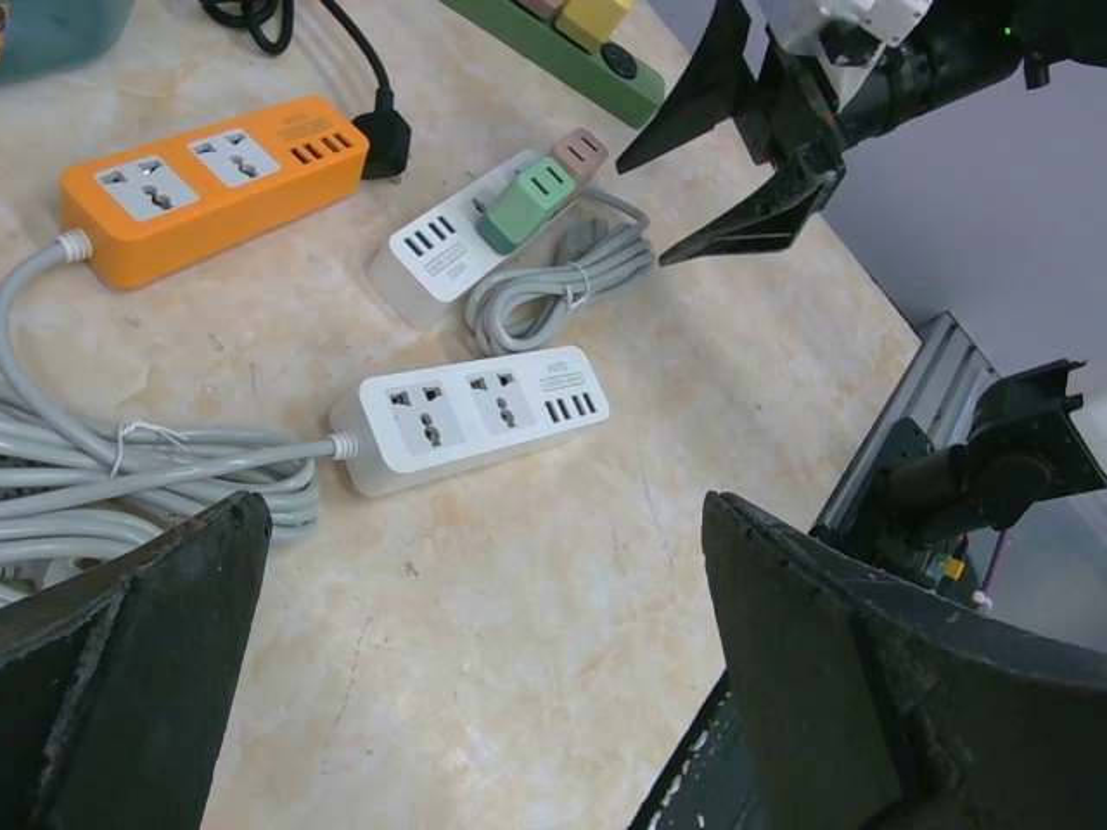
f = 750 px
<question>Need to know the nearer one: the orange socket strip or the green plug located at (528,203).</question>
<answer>orange socket strip</answer>
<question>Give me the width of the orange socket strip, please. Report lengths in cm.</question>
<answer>5.6</answer>
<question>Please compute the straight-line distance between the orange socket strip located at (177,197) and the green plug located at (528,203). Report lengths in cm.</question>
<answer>17.7</answer>
